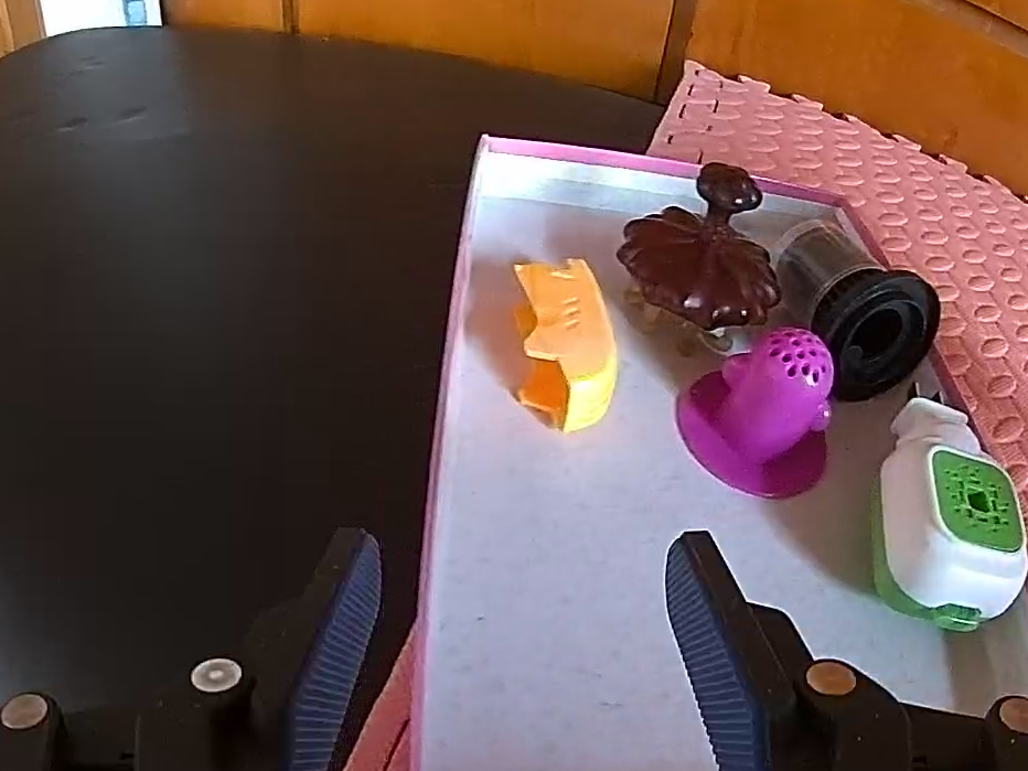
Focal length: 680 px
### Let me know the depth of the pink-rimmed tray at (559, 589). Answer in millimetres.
The camera is 180 mm from the pink-rimmed tray at (559, 589).

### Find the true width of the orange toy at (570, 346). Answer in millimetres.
About 30 mm, judging by the image.

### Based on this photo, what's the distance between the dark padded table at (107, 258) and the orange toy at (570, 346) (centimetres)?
Roughly 26.7 cm in a straight line.

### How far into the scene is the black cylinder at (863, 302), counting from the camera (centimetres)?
The camera is 21.9 cm from the black cylinder at (863, 302).

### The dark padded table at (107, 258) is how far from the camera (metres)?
The depth is 0.316 m.

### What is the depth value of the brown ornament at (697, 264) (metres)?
0.238 m, roughly.

